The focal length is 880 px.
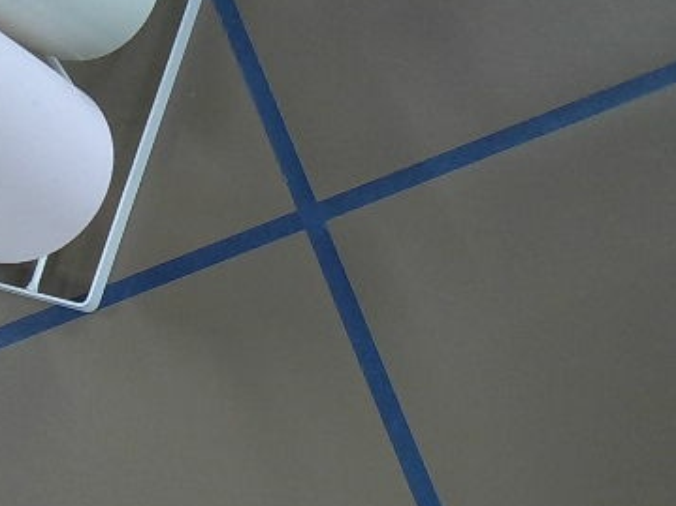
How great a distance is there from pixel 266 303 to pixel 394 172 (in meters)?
0.087

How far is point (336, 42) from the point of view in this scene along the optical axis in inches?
17.18

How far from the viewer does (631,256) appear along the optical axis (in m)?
0.406

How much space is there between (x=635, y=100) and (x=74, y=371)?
290mm

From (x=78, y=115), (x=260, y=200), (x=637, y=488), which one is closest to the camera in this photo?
(x=78, y=115)

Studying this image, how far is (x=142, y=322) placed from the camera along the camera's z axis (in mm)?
403

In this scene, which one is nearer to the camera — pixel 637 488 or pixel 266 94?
pixel 637 488

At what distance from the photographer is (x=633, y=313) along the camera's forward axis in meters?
0.399

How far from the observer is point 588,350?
0.395 metres

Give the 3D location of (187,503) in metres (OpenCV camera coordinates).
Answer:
(-0.067, 0.112, 0.381)

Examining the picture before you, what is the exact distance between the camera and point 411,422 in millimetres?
388

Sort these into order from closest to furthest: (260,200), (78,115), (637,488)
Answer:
(78,115), (637,488), (260,200)

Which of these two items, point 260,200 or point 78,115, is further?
point 260,200

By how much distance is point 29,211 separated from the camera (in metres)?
0.302

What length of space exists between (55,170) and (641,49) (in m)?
0.281

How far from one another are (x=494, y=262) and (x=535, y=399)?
6.5 cm

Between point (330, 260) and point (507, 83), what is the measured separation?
0.392 ft

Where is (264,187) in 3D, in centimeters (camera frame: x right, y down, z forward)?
(-3.5, -3.1, 41.8)

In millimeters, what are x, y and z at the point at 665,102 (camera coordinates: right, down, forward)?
(152, -69, 424)

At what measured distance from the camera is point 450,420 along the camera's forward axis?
0.388m

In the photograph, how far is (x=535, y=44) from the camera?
43.3 centimetres

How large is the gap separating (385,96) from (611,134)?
0.349 feet
